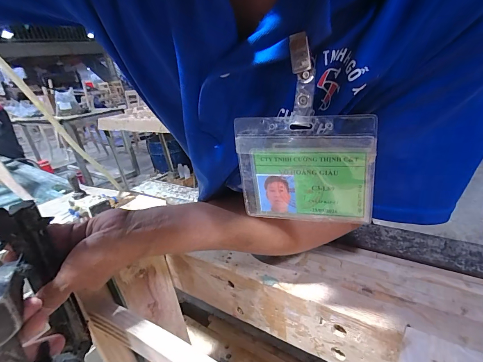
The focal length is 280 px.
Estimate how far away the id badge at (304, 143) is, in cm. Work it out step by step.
Opposite edges: (303, 31), (303, 220)
True size: about 13.4 cm
Size in the image = 220 - 31 = 189 px
Depth = focal length * true size / size in the image = 280 * 13.4 / 189 = 19.9 cm
